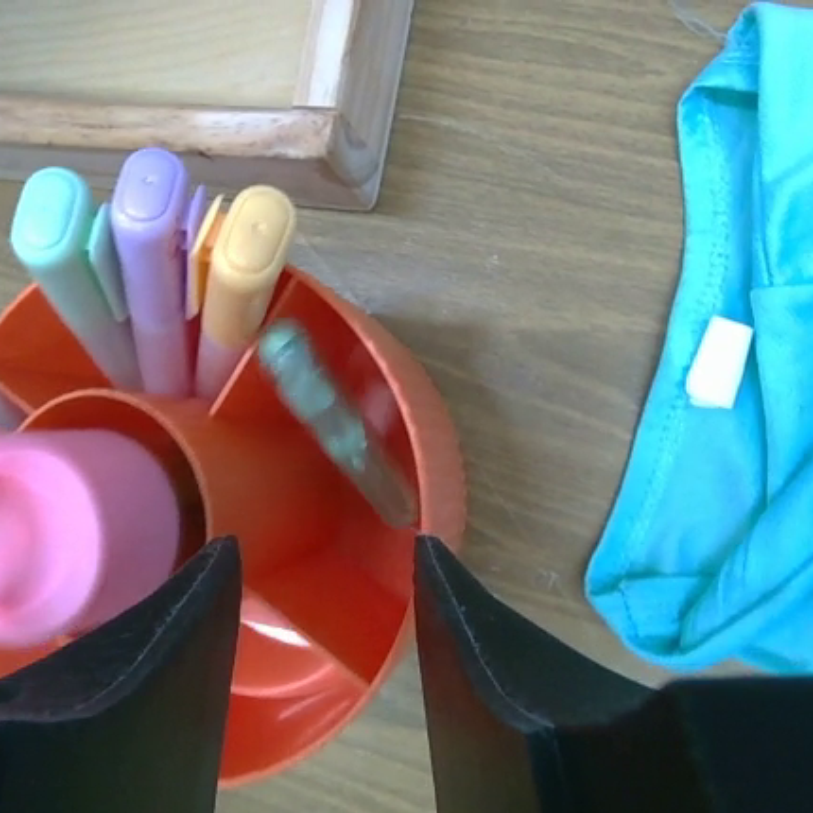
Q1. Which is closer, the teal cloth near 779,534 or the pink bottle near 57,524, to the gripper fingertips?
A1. the pink bottle

